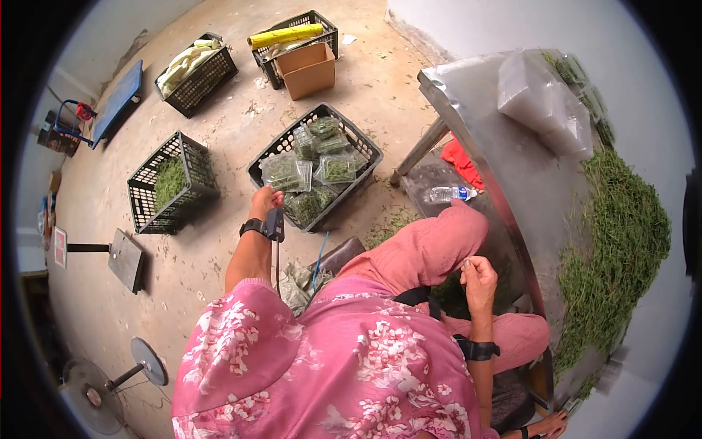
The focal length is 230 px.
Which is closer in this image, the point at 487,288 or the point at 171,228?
the point at 487,288

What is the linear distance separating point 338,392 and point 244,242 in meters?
0.303

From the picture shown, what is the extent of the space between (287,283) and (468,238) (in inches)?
19.85

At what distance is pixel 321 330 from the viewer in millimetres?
243

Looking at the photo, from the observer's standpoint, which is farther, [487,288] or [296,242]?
[296,242]

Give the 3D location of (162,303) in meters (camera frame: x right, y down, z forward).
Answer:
(-1.343, 0.525, 1.024)

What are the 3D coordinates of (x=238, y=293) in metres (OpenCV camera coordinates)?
(-0.138, 0.078, 0.224)

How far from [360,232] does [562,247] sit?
0.891 m

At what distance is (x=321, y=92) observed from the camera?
3.612 feet

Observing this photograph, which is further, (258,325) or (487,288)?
(487,288)

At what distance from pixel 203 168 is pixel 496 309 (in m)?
1.772

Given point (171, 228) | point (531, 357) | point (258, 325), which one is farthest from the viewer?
point (171, 228)

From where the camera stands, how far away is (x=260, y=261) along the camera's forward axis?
354 millimetres

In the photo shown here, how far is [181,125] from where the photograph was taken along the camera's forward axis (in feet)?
3.343

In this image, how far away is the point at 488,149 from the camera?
12.96 inches

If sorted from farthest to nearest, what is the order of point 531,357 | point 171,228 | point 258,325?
1. point 171,228
2. point 531,357
3. point 258,325

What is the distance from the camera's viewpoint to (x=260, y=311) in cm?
21.2

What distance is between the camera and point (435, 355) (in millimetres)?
245

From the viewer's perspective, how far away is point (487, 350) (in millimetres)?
316

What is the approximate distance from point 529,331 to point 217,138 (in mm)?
1577

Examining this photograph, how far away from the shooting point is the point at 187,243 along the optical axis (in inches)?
41.59

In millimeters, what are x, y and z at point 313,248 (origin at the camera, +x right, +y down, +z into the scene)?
(-226, 108, 1083)

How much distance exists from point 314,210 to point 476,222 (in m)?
0.640
